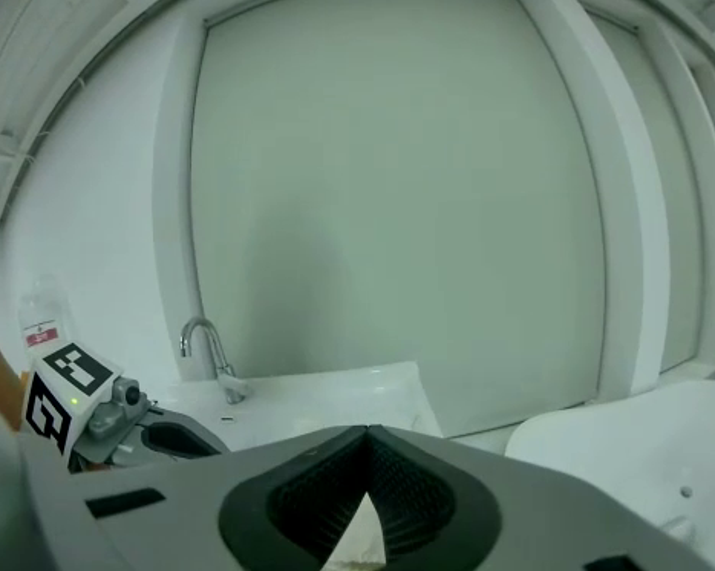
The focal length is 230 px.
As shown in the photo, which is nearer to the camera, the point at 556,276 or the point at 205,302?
the point at 556,276

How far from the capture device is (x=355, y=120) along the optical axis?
699 millimetres

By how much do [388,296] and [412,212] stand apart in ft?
0.895

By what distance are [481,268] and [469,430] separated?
599mm

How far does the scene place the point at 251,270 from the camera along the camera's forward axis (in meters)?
0.758

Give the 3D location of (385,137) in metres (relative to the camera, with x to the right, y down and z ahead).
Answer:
(0.083, -0.484, 0.692)

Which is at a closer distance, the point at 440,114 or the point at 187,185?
the point at 440,114

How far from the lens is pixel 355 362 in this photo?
0.734m

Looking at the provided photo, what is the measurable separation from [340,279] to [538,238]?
67.8 cm

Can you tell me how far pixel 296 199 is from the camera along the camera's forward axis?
0.731 metres

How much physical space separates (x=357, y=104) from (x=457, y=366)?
948 millimetres

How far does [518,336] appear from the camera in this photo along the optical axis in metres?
0.673

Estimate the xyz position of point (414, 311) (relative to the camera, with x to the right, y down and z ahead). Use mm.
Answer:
(178, 80, 707)

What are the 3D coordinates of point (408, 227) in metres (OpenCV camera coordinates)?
(0.154, -0.181, 0.698)

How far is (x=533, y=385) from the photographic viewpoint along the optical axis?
0.671 metres

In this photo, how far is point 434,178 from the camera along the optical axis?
683mm

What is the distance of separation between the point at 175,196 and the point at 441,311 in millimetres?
1035

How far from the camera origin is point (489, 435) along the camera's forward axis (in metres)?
0.668

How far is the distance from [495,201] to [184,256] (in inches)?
43.08

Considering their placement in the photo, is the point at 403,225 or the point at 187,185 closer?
the point at 403,225

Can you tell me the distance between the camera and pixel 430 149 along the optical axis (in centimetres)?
67.9
